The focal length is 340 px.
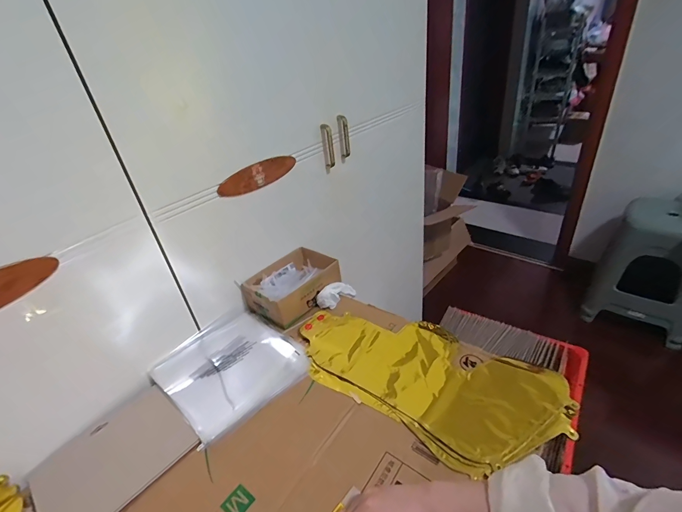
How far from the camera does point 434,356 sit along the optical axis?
600 millimetres

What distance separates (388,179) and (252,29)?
24.57 inches

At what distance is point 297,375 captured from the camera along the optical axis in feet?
1.91

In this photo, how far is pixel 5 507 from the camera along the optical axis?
46.9 centimetres

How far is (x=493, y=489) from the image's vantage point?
373 mm

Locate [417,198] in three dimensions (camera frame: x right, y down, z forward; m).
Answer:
(0.285, -0.213, 1.278)

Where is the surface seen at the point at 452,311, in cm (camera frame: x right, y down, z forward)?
(33.8, 16.9, 104.4)

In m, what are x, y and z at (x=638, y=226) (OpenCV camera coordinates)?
(1.359, -0.133, 1.572)

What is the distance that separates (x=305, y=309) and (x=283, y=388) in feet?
0.64

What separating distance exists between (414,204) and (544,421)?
905mm

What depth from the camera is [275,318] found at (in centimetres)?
71.0

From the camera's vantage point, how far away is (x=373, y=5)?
2.947 feet

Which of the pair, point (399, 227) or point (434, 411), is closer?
point (434, 411)

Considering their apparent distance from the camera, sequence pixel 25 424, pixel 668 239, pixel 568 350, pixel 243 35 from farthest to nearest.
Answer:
pixel 668 239
pixel 568 350
pixel 243 35
pixel 25 424

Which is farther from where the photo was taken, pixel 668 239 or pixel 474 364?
pixel 668 239

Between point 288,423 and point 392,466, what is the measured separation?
6.38 inches

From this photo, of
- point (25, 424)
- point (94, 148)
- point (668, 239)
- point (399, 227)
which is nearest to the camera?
point (25, 424)

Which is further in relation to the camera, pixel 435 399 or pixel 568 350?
pixel 568 350

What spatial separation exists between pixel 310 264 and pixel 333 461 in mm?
447

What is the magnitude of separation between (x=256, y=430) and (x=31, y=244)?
46.0 cm

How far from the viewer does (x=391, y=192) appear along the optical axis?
4.154ft

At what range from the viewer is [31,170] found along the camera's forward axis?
0.57 metres

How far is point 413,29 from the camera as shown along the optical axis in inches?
39.13
